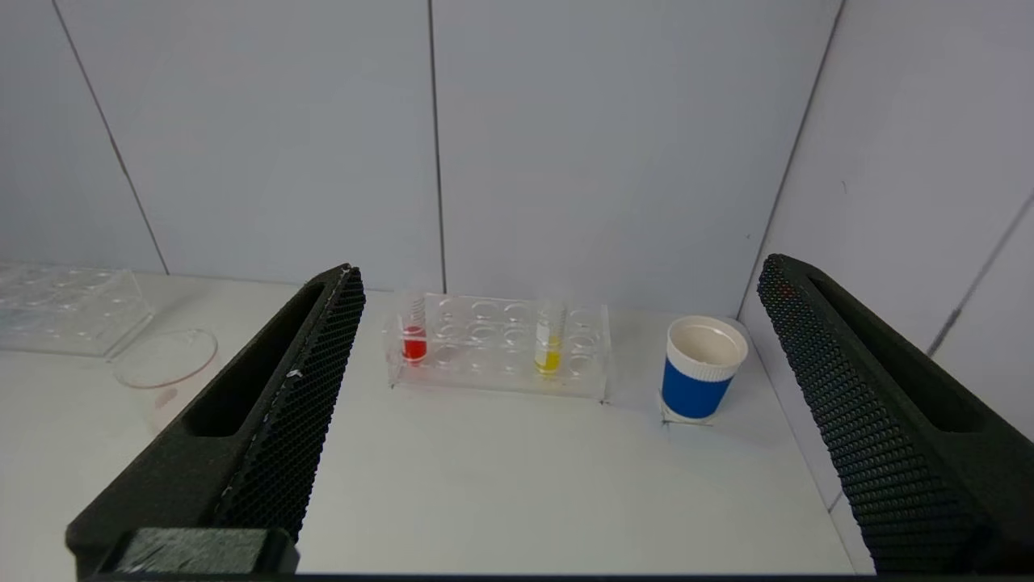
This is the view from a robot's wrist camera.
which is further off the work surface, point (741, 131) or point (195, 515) point (195, 515)
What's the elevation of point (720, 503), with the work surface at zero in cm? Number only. 0.0
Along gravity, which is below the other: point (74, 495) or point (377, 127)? point (74, 495)
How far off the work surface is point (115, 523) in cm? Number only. 35.7
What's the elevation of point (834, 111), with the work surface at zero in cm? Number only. 28.5
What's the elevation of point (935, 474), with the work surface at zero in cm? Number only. 36.0
